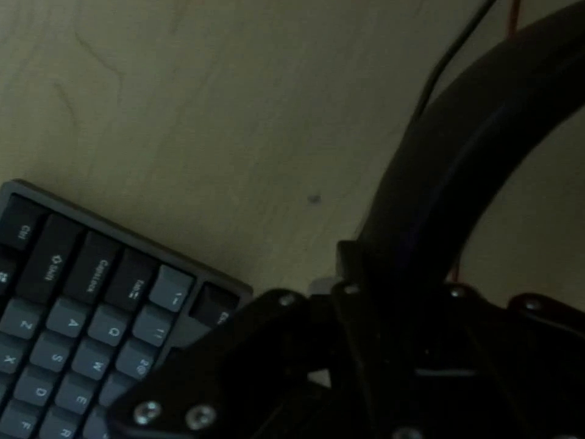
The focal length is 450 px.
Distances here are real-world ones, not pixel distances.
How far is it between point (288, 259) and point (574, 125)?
19.6 centimetres

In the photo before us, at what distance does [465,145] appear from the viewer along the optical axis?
0.363 ft

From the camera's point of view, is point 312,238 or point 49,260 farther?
point 312,238

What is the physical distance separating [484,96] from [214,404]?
9.6 centimetres

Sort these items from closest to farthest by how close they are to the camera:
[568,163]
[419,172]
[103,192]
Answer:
1. [419,172]
2. [103,192]
3. [568,163]

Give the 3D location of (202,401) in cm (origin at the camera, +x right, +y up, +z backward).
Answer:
(-1.7, -3.5, -8.6)

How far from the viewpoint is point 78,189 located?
24.0cm

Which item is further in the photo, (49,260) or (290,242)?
(290,242)

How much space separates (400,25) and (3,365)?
0.270m

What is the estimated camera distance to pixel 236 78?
0.242 metres

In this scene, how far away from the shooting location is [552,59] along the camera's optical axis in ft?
0.339

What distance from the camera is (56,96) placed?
0.231m

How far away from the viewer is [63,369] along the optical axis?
0.225 metres

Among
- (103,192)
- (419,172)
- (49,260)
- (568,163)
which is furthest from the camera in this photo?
(568,163)

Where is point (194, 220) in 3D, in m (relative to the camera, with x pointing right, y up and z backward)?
(-0.055, -0.001, -0.251)

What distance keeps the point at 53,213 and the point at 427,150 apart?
0.588 ft

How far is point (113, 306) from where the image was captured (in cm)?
22.2

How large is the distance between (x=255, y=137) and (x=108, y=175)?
3.17 inches

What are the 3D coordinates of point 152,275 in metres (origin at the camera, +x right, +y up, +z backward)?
(-0.069, -0.028, -0.222)

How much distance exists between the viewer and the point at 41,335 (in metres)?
0.220

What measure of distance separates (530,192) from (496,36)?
0.097 m

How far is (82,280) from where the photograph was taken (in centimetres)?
21.9
